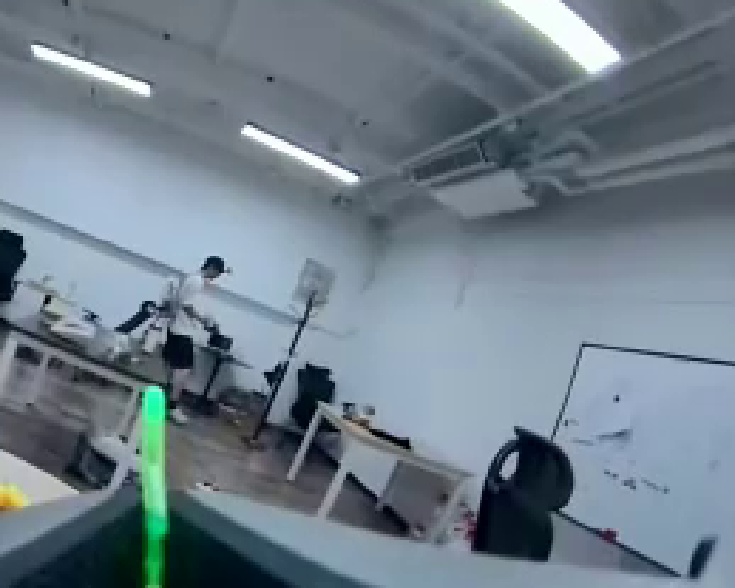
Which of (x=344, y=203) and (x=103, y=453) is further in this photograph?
(x=344, y=203)

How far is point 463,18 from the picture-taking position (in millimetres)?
2809

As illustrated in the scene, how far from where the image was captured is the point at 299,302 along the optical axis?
5104 mm

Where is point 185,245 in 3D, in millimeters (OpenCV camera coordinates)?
(-1963, -546, 4467)

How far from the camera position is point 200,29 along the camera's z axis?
3.17 meters

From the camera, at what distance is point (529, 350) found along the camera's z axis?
11.229 ft

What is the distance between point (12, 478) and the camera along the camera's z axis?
1.677ft

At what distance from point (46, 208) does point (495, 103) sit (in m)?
4.40

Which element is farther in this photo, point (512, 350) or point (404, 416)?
point (404, 416)

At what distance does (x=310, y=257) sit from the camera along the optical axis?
17.083 feet

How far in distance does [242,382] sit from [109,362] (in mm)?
3183

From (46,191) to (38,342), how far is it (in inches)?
129.32

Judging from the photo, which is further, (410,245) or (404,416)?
(410,245)

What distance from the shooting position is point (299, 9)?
2.85m

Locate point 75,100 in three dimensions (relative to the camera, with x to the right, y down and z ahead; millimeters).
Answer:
(-3101, -2290, 3773)

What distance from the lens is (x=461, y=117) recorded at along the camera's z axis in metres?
3.83

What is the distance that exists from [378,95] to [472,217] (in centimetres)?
149.6
